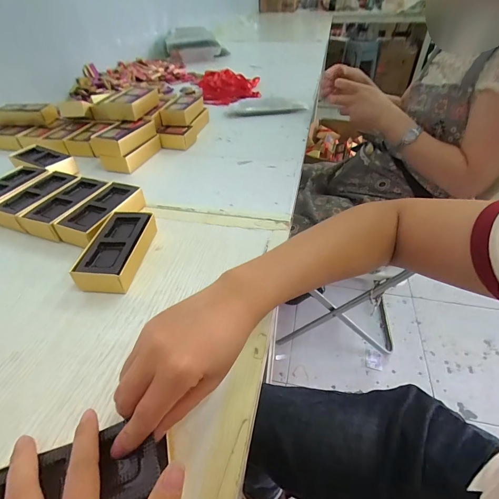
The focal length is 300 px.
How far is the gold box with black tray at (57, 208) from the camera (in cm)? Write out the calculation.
Edges: (29, 234), (106, 182)
Actual span ≈ 13.5 cm
Span in the image = √((106 − 29)² + (234 − 182)²) = 93 px
Depth = focal length × actual span ÷ span in the image = 300 × 13.5 ÷ 93 = 43.5 cm
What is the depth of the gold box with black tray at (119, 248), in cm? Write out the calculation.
Edges: (134, 212), (94, 292)
Actual span ≈ 11.0 cm
Span in the image = √((134 − 94)² + (292 − 212)²) = 89 px
Depth = focal length × actual span ÷ span in the image = 300 × 11.0 ÷ 89 = 37.1 cm
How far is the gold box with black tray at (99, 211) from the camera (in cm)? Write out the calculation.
Edges: (60, 240), (139, 187)
Actual span ≈ 13.4 cm
Span in the image = √((139 − 60)² + (240 − 187)²) = 95 px
Depth = focal length × actual span ÷ span in the image = 300 × 13.4 ÷ 95 = 42.3 cm
